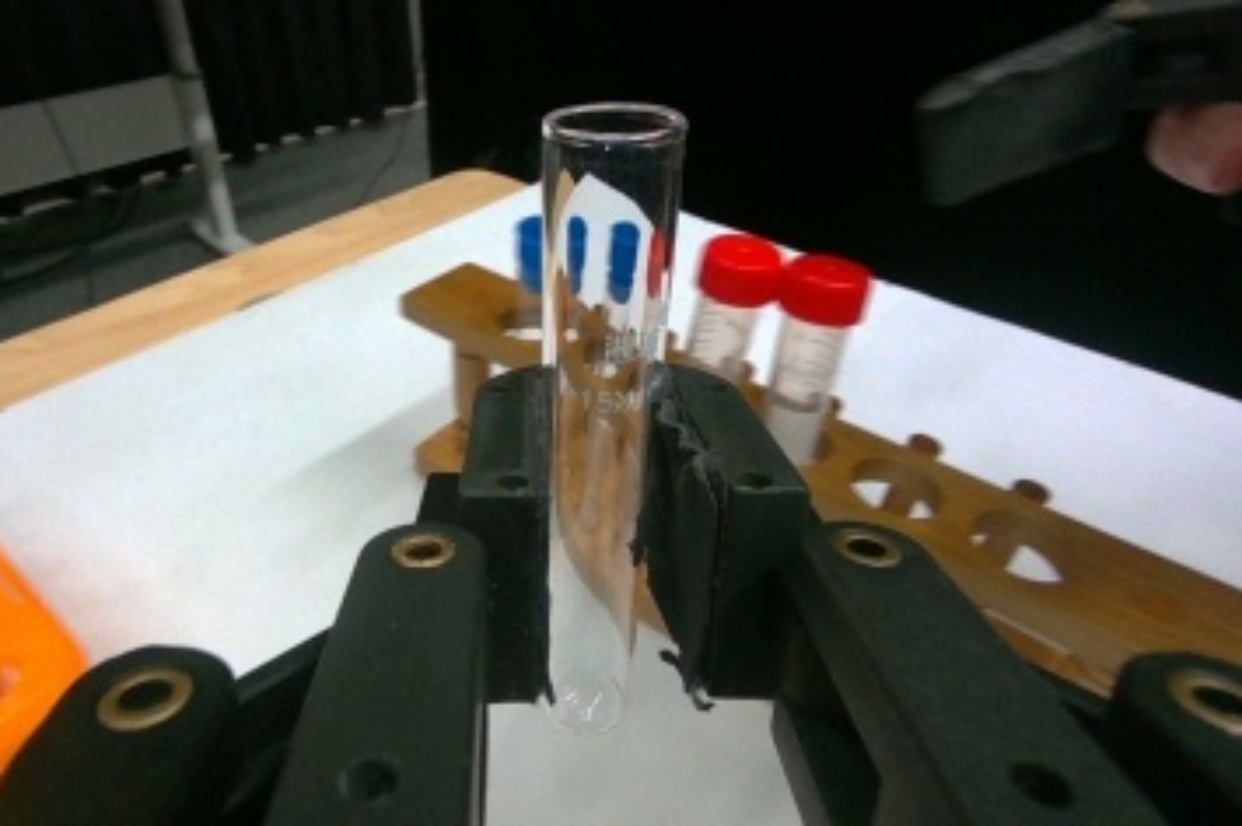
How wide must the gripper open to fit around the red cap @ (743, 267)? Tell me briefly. For the red cap @ (743, 267), the width is 1.9 centimeters.
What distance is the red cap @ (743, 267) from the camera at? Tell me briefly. The red cap @ (743, 267) is at a depth of 18.6 centimeters.
